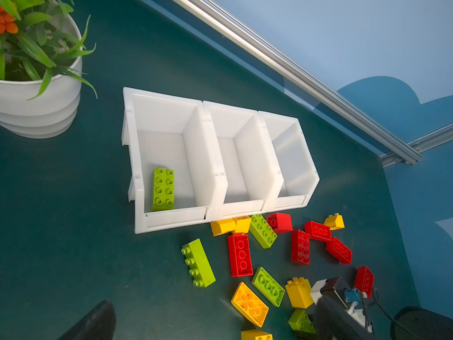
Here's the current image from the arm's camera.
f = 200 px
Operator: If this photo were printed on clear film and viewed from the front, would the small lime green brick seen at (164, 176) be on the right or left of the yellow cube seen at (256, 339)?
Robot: Left
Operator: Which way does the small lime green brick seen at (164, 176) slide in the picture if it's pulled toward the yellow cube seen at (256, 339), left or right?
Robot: Right
